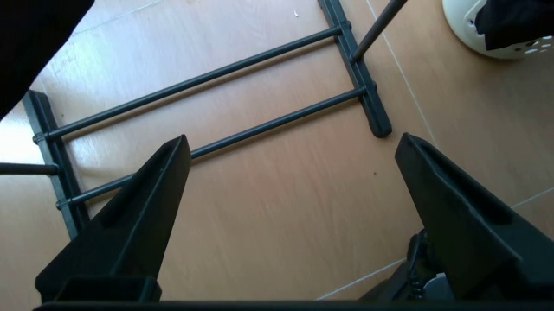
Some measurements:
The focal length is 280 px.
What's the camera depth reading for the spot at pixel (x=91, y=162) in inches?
25.3 inches
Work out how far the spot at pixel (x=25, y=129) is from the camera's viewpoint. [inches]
25.3 inches
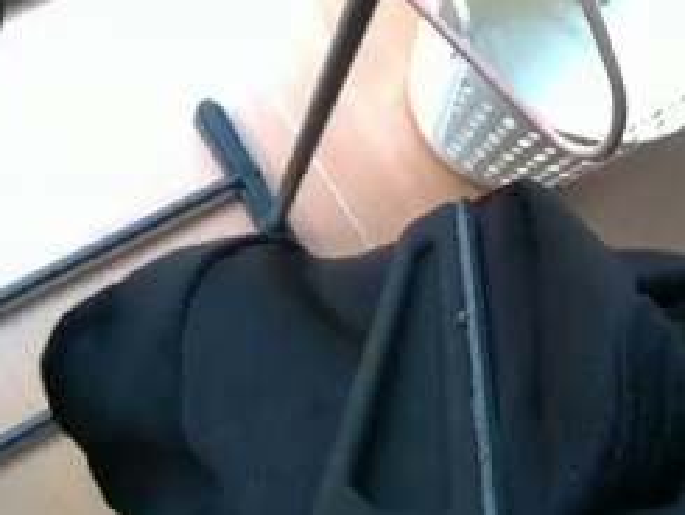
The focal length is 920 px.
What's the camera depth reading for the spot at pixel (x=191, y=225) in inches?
47.8 inches
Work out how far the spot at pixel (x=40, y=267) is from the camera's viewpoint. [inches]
45.9 inches
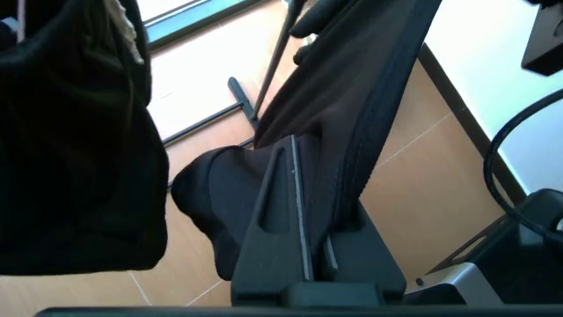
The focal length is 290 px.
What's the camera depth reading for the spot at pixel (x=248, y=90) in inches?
47.4 inches
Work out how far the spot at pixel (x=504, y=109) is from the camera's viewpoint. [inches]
49.3 inches
